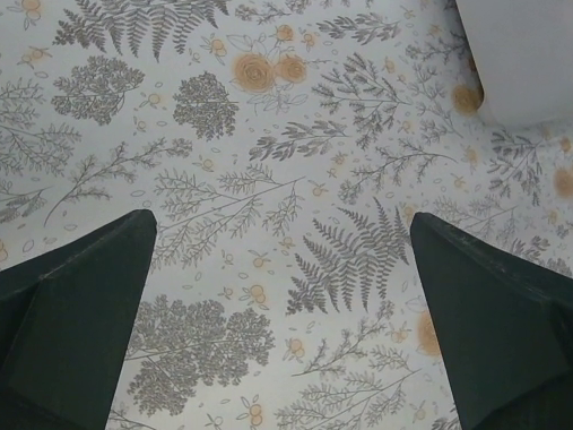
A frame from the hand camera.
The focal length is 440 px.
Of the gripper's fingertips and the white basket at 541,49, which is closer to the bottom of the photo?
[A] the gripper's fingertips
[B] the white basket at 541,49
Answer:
[A]
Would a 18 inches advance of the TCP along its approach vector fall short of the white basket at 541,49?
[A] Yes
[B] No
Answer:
[B]
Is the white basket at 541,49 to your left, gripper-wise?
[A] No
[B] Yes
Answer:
[A]
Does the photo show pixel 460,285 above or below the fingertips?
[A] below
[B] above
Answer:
[A]
